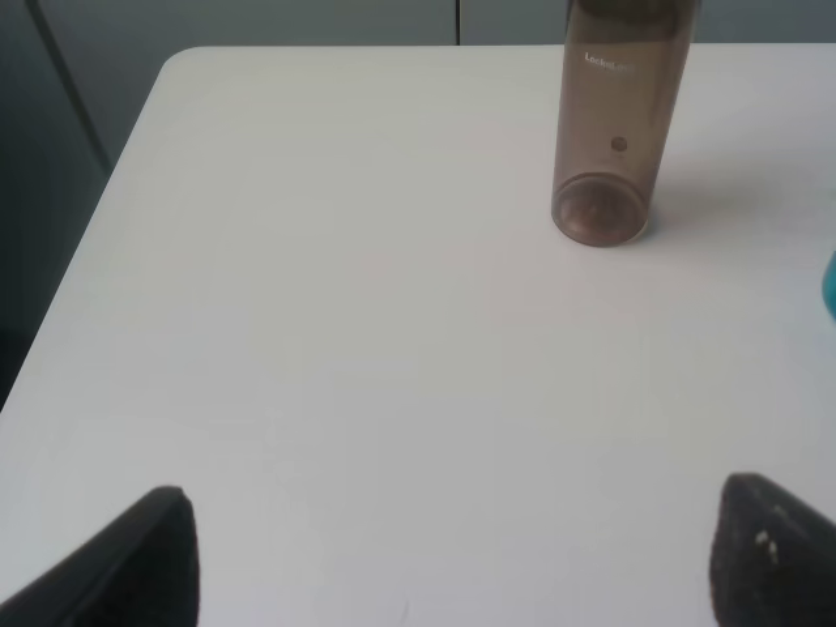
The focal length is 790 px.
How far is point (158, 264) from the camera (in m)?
0.497
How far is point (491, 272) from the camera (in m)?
0.488
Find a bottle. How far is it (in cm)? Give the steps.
Pixel: (625, 52)
Edges: (561, 113), (669, 125)
Size in the image = √((669 − 561)² + (125 − 113)²) = 109 px
Actual size ≈ 5.9 cm
Depth = focal length × actual size ÷ size in the image = 790 × 5.9 ÷ 109 = 42.8 cm
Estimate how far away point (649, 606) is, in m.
0.356
